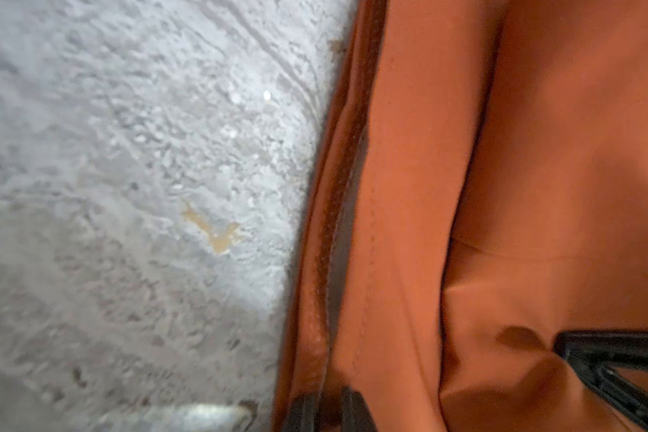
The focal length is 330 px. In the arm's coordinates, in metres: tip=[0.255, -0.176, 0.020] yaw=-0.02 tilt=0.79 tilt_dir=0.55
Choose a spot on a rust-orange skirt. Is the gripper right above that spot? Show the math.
Rust-orange skirt: at (582, 121)
Spot straight below the gripper: (329, 404)
Gap right in the picture ≈ 0.072 m
Gap up in the picture ≈ 0.077 m
Picture right, in the arm's axes = (cos(yaw), sin(yaw)) = (cos(-0.02), sin(-0.02)) = (1.000, -0.020)
Picture up, in the arm's axes = (-sin(yaw), cos(yaw)) = (0.020, 1.000)
Move = gap right · picture right + gap up · picture up = 0.072 · (1.000, -0.020) + 0.077 · (0.020, 1.000) = (0.074, 0.076) m
Target = tip + move = (0.255, -0.176) + (0.074, 0.076) = (0.329, -0.100) m
Length of the move = √(0.074² + 0.076²) = 0.106 m
Lined up (within 0.02 m)? 0.106 ≥ 0.02, so no
